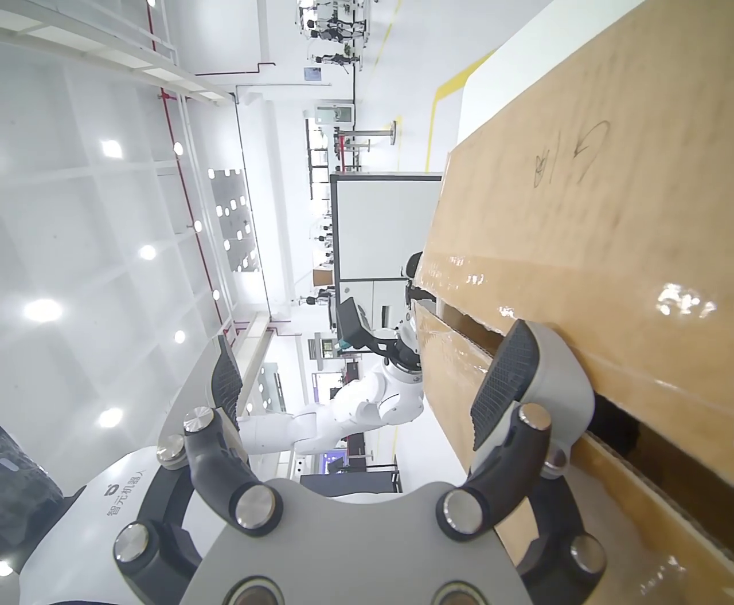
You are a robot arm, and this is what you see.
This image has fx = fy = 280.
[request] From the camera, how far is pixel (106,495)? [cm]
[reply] Approx. 37.3 centimeters
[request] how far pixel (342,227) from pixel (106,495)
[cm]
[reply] Approx. 83.4 centimeters
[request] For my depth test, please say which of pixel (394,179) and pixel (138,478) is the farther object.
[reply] Pixel (394,179)
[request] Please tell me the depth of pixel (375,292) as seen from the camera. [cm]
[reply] Approx. 107.8 centimeters
